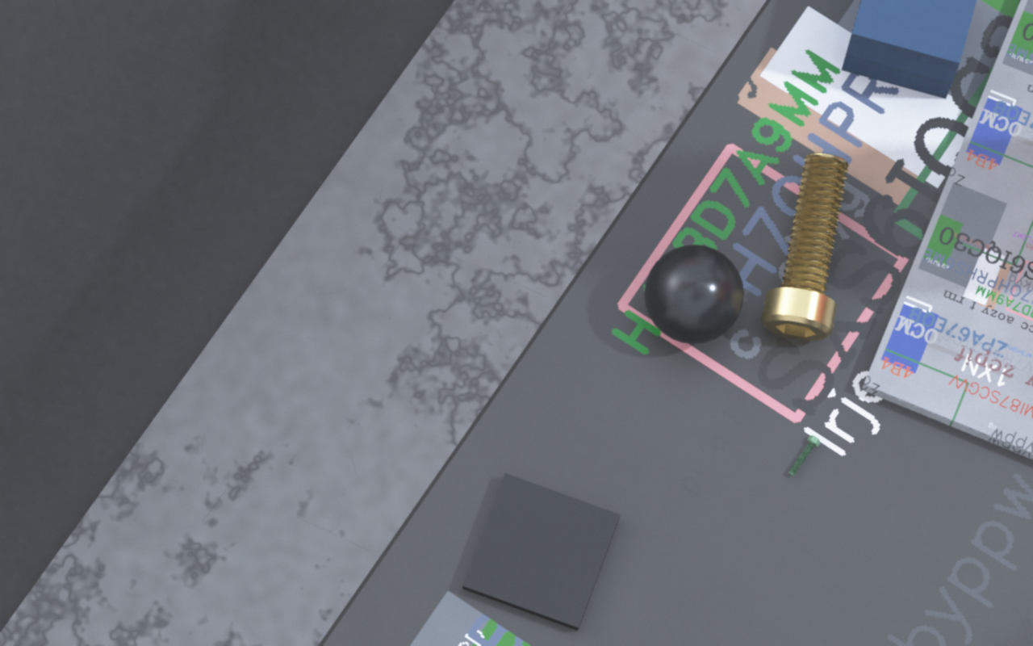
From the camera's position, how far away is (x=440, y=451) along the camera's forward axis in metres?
2.486

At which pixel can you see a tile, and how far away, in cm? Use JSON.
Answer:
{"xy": [541, 551], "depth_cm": 166.4}

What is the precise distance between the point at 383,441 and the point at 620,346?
80.4 centimetres

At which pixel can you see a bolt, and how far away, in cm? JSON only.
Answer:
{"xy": [805, 454], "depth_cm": 168.2}

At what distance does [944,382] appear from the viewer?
168.5 cm

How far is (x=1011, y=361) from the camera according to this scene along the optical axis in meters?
1.688

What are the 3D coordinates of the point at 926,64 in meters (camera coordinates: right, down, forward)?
(0.177, -0.112, 1.696)

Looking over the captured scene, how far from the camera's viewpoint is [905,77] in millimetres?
1719

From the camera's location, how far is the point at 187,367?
249.0 cm

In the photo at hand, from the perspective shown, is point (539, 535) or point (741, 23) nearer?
point (539, 535)

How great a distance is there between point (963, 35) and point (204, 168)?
25.65 inches

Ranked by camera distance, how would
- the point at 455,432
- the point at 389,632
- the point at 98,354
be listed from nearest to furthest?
1. the point at 389,632
2. the point at 98,354
3. the point at 455,432

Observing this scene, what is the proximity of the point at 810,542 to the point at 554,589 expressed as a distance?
11.3cm

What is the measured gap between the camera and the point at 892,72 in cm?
171.7

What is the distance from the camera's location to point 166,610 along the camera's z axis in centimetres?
245.5

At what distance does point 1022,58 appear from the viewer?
5.659 ft

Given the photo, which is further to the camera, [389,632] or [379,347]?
[379,347]

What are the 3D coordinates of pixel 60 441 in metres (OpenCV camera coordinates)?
(-0.267, 0.069, 2.296)

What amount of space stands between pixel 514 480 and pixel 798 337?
139 millimetres
